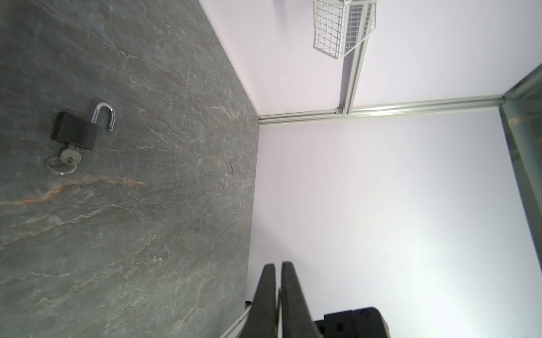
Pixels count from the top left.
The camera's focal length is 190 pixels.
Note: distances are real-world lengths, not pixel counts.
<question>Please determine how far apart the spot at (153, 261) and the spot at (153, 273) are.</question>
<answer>Approx. 17 mm.</answer>
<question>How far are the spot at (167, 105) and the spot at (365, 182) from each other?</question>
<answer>Approx. 716 mm.</answer>
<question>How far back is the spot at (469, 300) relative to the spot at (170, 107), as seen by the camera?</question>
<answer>Approx. 266 mm.</answer>
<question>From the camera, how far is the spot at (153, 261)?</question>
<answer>Approx. 300 mm.</answer>
